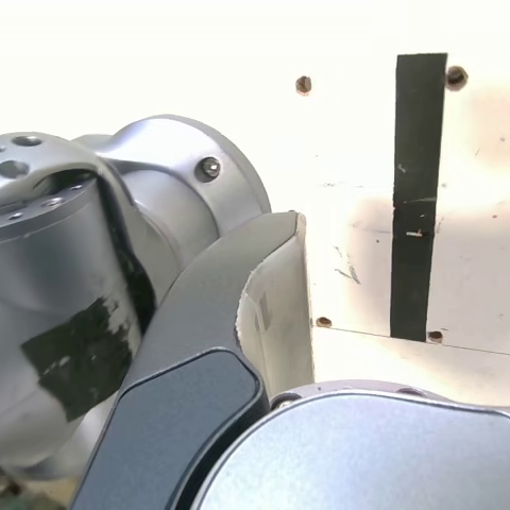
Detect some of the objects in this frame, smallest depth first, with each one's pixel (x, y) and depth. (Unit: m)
black tape strip: [82, 361]; 0.140 m
black tape strip: [420, 79]; 0.170 m

